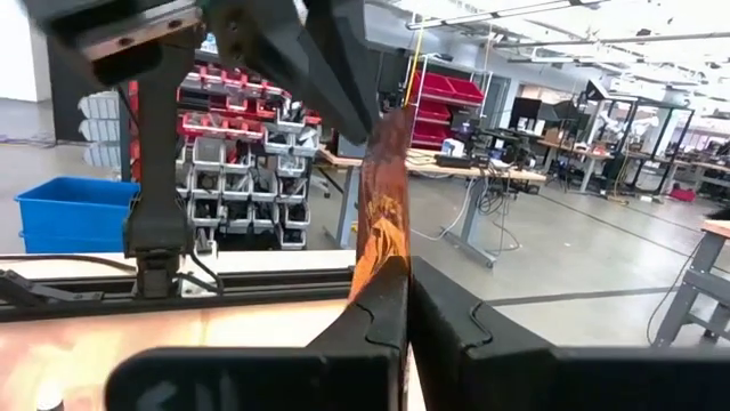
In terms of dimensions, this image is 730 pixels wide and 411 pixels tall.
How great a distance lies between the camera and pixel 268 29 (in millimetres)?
144

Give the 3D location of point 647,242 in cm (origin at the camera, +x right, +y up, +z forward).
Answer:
(323.8, -40.9, 421.0)

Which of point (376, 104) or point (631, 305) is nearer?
point (376, 104)

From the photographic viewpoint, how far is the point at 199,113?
2.00 metres

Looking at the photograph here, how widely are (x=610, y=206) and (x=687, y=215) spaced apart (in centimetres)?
108.2

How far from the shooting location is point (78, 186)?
205.8 centimetres

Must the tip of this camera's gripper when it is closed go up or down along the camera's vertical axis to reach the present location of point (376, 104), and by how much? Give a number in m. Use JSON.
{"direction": "up", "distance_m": 0.064}

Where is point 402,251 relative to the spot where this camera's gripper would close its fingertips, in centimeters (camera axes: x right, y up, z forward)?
(0.0, 0.6, -0.3)

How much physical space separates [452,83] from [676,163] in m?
3.57

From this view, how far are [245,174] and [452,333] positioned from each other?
7.001 ft

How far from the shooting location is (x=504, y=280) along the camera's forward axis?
2.75 meters

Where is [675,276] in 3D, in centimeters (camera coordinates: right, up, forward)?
(285.3, -64.3, 336.4)

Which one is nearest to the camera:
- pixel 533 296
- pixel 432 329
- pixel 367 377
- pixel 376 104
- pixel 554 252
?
pixel 367 377

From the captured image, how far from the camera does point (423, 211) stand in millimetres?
3907

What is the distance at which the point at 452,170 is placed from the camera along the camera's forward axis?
245.2cm

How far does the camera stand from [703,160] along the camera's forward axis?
5.20m

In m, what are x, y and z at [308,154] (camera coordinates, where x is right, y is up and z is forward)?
(-0.335, 0.302, 2.124)

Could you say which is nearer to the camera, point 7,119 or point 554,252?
point 554,252

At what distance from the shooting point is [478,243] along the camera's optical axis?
10.857 feet

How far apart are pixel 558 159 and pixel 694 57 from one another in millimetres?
2103

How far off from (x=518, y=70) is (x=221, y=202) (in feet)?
15.89

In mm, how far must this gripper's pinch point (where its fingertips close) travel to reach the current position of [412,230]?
3275

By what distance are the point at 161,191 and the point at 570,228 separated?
463.3cm

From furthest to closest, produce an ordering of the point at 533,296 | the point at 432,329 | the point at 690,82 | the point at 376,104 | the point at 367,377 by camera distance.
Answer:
the point at 690,82
the point at 533,296
the point at 376,104
the point at 432,329
the point at 367,377

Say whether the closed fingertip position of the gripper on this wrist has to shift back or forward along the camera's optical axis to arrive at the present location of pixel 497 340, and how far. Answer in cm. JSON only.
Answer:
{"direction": "back", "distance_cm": 5.1}

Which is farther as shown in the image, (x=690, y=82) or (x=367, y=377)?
(x=690, y=82)

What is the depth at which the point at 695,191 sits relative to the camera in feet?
17.84
